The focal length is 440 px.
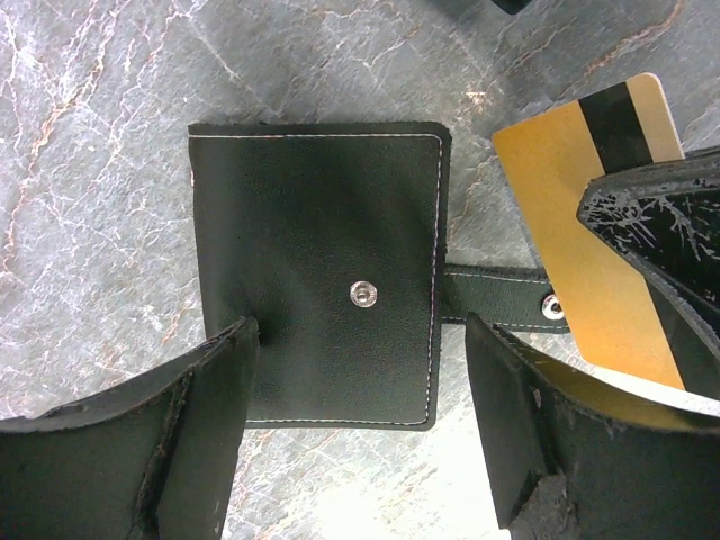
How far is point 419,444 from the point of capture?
0.18 m

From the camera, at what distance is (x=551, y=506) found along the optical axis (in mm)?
82

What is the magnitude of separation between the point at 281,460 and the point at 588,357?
0.408ft

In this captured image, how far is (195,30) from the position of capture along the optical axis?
130mm

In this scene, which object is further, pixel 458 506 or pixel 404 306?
pixel 458 506

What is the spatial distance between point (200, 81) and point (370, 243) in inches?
2.84

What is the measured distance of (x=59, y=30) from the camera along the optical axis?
13.1 cm

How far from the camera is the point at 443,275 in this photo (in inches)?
5.94

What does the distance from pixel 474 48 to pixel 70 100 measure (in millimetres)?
126

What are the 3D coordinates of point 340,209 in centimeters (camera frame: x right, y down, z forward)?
(-0.8, -1.9, 13.4)

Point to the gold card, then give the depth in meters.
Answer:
[563,225], 0.127 meters

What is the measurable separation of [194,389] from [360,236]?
66 millimetres

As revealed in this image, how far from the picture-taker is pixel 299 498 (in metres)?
0.19

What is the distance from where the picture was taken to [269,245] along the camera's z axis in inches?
5.41

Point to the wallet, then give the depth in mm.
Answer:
(316, 225), 135 mm

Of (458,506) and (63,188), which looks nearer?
(63,188)

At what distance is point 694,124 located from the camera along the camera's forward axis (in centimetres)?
13.6

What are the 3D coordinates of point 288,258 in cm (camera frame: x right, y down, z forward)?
(-2.5, -0.4, 13.8)
